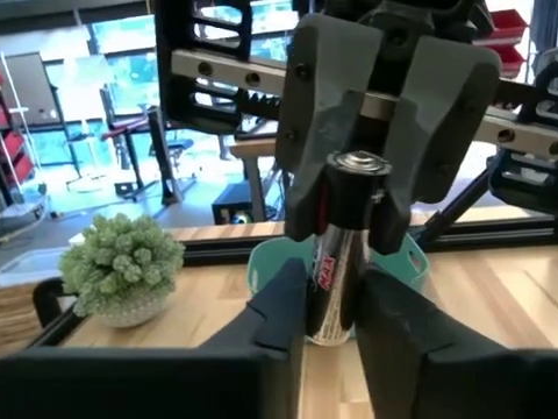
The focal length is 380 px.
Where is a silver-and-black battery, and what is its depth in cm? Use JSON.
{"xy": [357, 170], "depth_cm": 8.2}
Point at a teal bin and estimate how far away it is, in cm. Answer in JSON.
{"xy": [403, 263], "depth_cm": 49.0}
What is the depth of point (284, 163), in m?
0.152
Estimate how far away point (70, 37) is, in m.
4.112
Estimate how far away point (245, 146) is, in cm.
192.9
